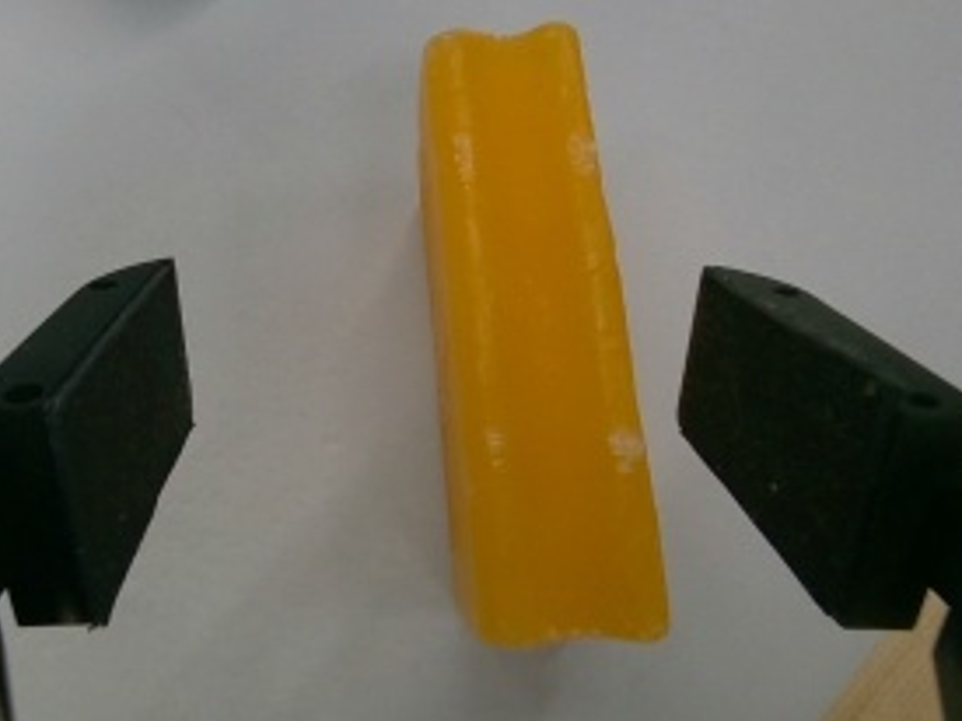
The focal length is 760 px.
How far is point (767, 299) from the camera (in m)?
0.094
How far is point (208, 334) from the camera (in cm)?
19.5
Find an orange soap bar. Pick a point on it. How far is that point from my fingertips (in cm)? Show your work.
Where the fingertips would meet: pixel (418, 300), depth ≈ 10.8 cm
Orange soap bar: pixel (557, 551), depth ≈ 11.4 cm
Ahead = object depth - fingertip depth = 11.4 - 10.8 = 0.6 cm
Right of the fingertips ≈ 2.1 cm
Down from the fingertips ≈ 3.7 cm
Distance = sqrt(ahead^2 + right^2 + down^2) = sqrt(0.6^2 + 2.1^2 + 3.7^2) = 4.3 cm
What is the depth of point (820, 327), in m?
0.086
